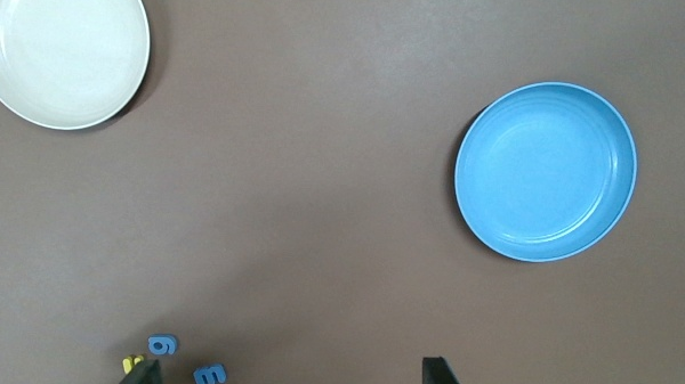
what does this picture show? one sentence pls A top-down view of a brownish-grey surface with a blue plate, part of a white dish, some small blue and yellow letter-shaped pieces, and dark gripper tips at the bottom edge.
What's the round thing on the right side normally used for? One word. Serving
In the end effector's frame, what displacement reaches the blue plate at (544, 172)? right 10.5 in / up 2.2 in / forward 13.5 in
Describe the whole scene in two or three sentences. A wrist or gripper camera looks down on a plain brownish-grey surface with a white dish cut off at the top left and a blue plate on the right. A few small letter-shaped pieces, two blue and one yellow, sit near the bottom left. Two dark gripper tips poke in at the bottom edge.
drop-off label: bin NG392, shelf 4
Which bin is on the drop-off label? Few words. Bin NG392
